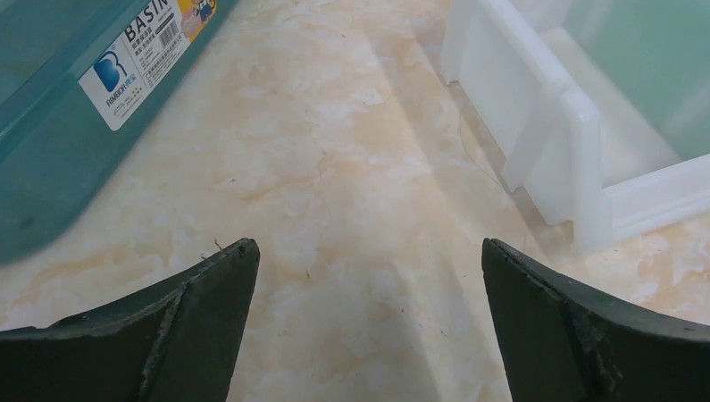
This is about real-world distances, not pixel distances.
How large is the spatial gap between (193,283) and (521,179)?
0.583ft

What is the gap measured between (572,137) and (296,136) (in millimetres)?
160

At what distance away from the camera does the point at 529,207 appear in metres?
0.21

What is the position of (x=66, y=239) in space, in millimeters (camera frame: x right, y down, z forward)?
(-164, 22, 223)

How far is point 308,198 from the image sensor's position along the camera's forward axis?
0.745 ft

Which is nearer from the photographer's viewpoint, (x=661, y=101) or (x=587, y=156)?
(x=587, y=156)

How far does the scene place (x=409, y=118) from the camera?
0.25m

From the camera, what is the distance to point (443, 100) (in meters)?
0.26

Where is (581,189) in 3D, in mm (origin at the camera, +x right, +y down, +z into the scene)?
(97, -5, 161)

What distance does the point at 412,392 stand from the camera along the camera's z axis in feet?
0.57

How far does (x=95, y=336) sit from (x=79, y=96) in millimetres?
175

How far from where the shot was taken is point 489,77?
0.21 metres

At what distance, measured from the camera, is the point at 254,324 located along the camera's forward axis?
7.61 inches

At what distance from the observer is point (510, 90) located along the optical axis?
7.78 inches

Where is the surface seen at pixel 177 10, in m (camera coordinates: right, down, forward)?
(-0.109, -0.118, 0.239)

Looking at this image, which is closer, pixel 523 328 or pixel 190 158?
pixel 523 328

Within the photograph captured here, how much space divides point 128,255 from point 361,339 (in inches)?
5.36

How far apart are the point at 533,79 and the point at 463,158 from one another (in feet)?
0.23

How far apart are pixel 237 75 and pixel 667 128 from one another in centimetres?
28.5

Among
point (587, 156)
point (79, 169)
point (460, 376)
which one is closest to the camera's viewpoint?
point (587, 156)

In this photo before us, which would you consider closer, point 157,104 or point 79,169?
point 79,169

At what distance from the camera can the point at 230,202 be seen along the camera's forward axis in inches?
9.00

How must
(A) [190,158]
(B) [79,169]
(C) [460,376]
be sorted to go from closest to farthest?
(C) [460,376] → (B) [79,169] → (A) [190,158]
